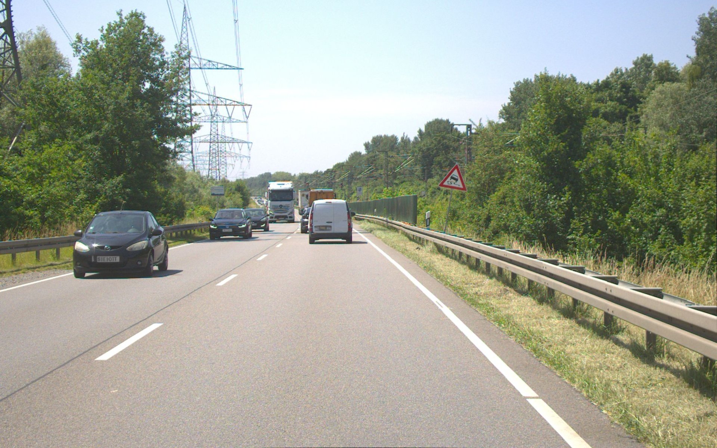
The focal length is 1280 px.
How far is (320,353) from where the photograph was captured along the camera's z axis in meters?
12.6

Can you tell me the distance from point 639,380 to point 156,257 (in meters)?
19.2

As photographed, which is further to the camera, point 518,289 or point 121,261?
point 121,261

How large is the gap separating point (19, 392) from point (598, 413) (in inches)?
179

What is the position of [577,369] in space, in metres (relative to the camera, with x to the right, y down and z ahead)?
(1.96, 1.32, 11.33)

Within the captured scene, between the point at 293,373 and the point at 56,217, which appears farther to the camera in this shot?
the point at 56,217

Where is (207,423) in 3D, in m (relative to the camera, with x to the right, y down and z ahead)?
(-1.01, 1.38, 8.72)

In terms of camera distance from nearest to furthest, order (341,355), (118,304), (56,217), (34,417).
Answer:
(34,417)
(341,355)
(118,304)
(56,217)

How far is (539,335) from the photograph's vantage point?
13.4 meters

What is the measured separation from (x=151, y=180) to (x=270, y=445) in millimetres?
53721

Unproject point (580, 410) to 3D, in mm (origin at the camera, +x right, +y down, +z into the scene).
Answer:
(1620, 1373, 9231)

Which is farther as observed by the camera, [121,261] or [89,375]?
[121,261]

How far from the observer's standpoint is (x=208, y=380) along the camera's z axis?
10890mm

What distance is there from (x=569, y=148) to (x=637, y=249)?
361 cm

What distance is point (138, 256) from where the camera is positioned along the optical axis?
28.0 metres

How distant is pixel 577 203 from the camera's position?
38.3 m

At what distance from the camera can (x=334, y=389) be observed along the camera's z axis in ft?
33.7

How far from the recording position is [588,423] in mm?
8776

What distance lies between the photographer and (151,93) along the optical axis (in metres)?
58.5

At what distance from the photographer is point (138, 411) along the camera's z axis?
938 cm

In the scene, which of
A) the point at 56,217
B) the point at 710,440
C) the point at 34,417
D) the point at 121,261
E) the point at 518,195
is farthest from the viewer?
the point at 56,217

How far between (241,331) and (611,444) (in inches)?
299

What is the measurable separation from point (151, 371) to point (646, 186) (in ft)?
92.5
